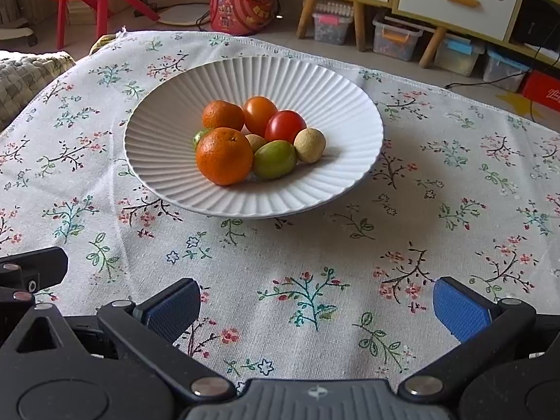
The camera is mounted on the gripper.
> What's the green fruit at 274,158's width? Tell me briefly.
The green fruit at 274,158: about 3.3 centimeters.
> Can you estimate how wide the large orange at 223,154 actually is? Tell me briefly.
I'd estimate 4.0 centimeters.
> Looking at this photo, what's the depth of the large orange at 223,154? Tell me briefly.
It's roughly 23.8 centimeters from the lens.
> Give the 3D distance separating the green fruit at 274,158 and the large orange at 223,154. Tell me briefly.
That's roughly 4.0 centimeters.
> Let's figure out how wide the small tan fruit at 309,141 is. Tell me briefly.
Just about 2.4 centimeters.
> How much distance separates the camera from the green fruit at 274,158? Tell me briefly.
Depth: 26.1 centimeters.
